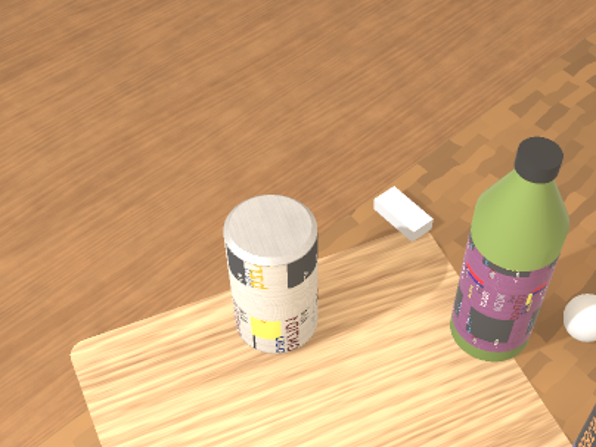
* **point (56,410)-the ball @ (587,317) closer to camera:** ball @ (587,317)
* **distant one of point (211,272), the can @ (273,272):** point (211,272)
* **point (558,8) camera range (metres):** 2.200
* **depth of the bottle @ (511,255) (metres):** 0.580
* **viewer distance to point (301,338) (metres):** 0.684
